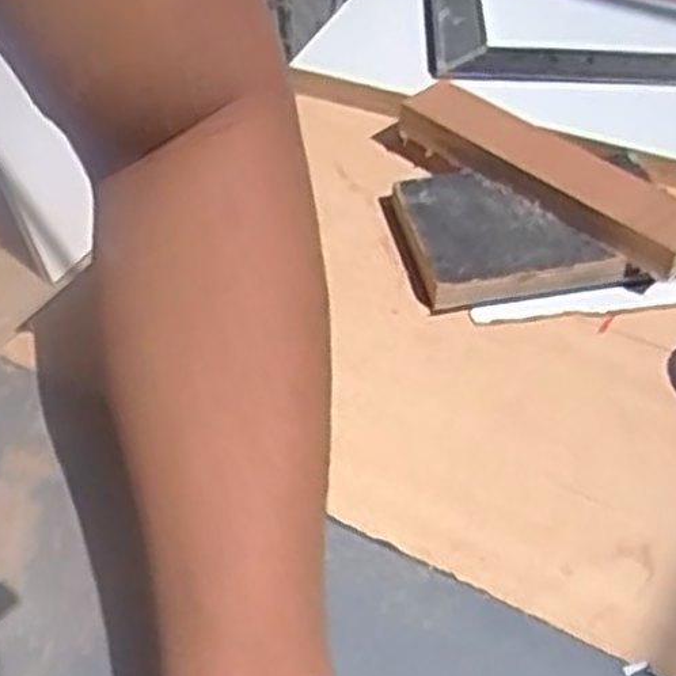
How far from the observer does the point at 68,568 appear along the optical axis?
1.472 feet

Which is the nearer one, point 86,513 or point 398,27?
point 86,513

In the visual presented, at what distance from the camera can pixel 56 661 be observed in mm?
420

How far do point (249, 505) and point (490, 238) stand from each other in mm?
295

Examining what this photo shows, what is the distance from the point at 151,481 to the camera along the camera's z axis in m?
0.351

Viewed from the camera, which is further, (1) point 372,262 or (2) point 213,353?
(1) point 372,262

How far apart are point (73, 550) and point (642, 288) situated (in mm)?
339

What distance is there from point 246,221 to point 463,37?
0.438 metres

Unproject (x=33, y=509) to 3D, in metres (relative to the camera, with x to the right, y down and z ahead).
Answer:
(-0.140, 0.079, 0.469)

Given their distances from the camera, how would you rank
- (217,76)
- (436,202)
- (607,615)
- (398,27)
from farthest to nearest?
1. (398,27)
2. (436,202)
3. (607,615)
4. (217,76)

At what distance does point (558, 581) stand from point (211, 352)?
0.675ft

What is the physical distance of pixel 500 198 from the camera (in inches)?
24.02

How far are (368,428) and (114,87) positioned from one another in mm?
224

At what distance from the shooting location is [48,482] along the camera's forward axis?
0.478m

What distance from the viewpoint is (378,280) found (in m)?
0.579

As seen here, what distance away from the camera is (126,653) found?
418 mm

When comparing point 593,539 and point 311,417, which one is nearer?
point 311,417

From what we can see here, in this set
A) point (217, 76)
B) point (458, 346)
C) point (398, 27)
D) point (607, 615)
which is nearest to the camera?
point (217, 76)

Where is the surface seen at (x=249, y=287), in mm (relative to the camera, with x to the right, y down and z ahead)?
(-31, -17, 351)

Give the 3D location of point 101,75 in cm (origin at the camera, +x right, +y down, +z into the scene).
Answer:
(-7.8, -8.7, 34.1)

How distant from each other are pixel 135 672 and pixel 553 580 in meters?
0.185

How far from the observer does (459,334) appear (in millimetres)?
553

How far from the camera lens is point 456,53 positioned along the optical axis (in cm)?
72.2
